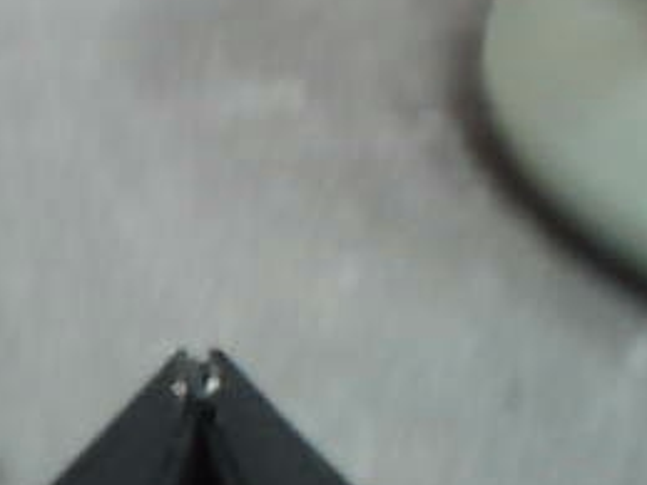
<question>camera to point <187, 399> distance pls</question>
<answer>Approximately 11.6 cm</answer>
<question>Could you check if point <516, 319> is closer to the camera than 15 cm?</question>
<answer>No</answer>
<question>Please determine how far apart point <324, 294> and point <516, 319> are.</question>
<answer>Approximately 6.0 cm</answer>
